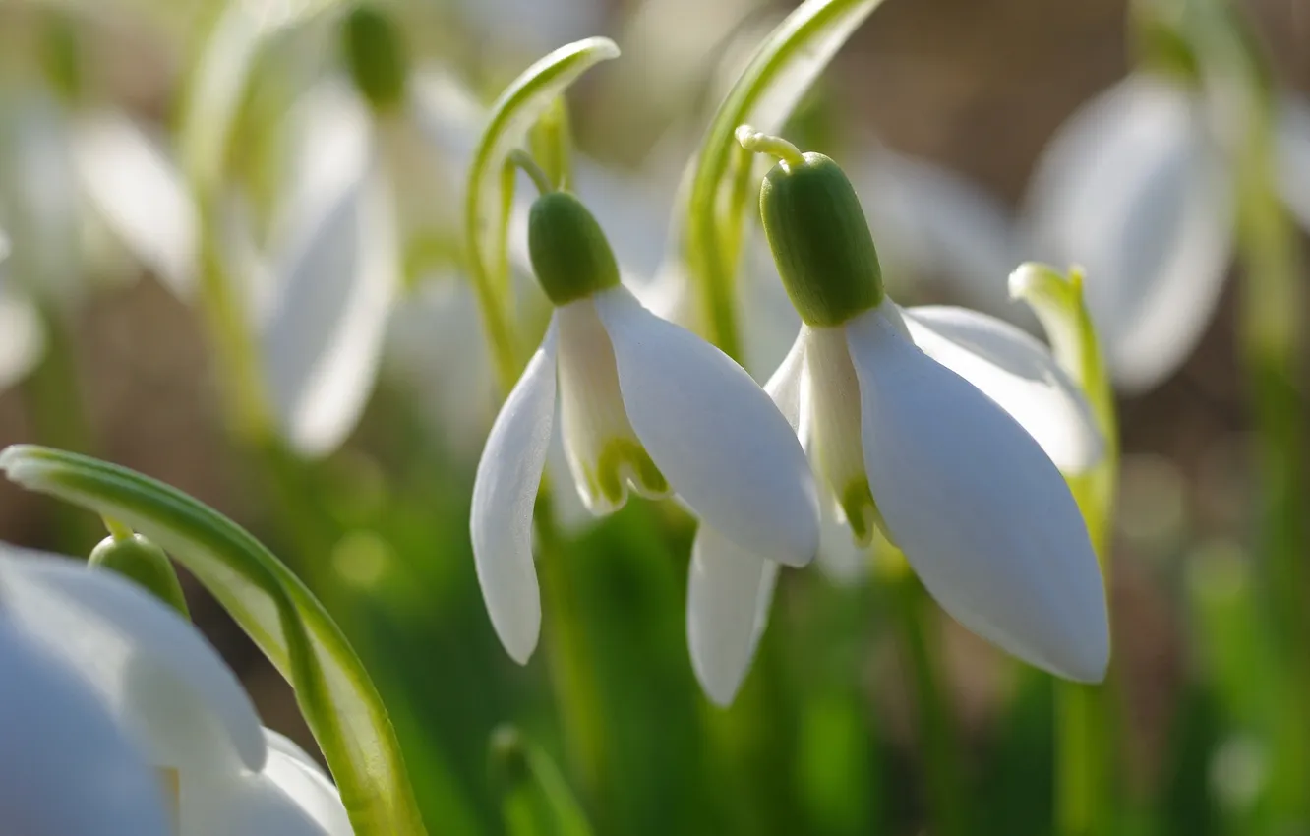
(1) What's the minimum gripper opening that fits around the snowdrop flower at (916, 447)? (in inches) Just the number.
Solution: 0.8
(2) Can you tell how far the green leaf sheath at (501, 185) is from the camera? (in inches) Just the number.
Solution: 4.8
(3) Tell me the distance from the viewpoint to the white snowdrop petal at (978, 507). (in inches) Just the number.
Solution: 3.9
(4) How far is the white snowdrop petal at (978, 507) away from the green leaf sheath at (501, 185)? (in inches) Just the number.
Solution: 1.4
(5) From end to end, how long is the snowdrop flower at (916, 447)? (in inches) Just the number.
Solution: 1.2
(6) Figure out the length of the white snowdrop petal at (978, 507). (in inches) Just the number.
Solution: 0.8
(7) Camera distance of the snowdrop flower at (916, 447)? (in inches) Just the number.
Solution: 4.0
